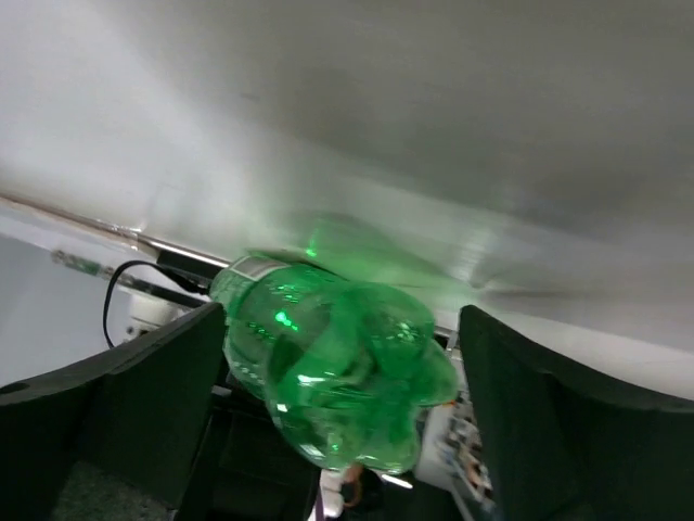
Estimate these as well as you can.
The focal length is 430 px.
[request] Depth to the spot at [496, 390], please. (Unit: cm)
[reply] 10.7 centimeters.
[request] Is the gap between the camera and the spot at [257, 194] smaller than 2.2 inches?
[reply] No.
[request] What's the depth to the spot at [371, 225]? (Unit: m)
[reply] 0.108 meters.
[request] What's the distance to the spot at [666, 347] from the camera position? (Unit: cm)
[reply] 13.1 centimeters.
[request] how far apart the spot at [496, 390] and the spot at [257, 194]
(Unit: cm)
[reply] 8.0 centimeters.
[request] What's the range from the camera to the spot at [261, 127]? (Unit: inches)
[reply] 2.9 inches.
